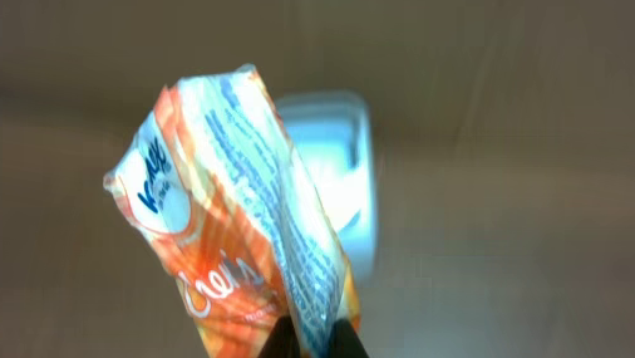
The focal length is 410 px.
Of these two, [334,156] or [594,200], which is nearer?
[334,156]

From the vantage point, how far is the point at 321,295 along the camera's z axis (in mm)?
89

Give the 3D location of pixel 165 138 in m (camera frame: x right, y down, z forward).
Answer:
(-0.035, -0.009, 0.095)

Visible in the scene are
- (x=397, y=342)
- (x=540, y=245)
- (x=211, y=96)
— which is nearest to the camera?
(x=211, y=96)

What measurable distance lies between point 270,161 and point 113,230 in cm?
36.4

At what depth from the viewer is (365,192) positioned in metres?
0.317

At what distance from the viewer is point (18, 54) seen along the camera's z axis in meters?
0.436

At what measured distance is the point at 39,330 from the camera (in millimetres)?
358

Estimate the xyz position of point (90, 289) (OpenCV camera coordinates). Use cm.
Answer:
(-20.9, 10.2, 37.2)

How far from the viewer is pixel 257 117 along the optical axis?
3.77 inches

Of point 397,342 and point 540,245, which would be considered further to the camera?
point 540,245

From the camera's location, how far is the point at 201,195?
9.4 cm

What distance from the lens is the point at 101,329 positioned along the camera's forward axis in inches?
13.90

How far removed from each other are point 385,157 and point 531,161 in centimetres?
13.8

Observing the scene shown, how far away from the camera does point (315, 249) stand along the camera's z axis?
0.303 feet

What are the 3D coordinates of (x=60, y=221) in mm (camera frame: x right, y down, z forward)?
(-261, 43, 411)

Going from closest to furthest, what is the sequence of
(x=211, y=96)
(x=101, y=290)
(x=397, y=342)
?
(x=211, y=96), (x=397, y=342), (x=101, y=290)

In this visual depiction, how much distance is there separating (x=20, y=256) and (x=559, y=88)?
0.523 m

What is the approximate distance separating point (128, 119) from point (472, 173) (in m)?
0.378

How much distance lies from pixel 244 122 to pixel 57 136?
468 millimetres

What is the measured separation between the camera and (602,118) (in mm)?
368

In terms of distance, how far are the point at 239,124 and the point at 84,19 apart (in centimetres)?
36.1
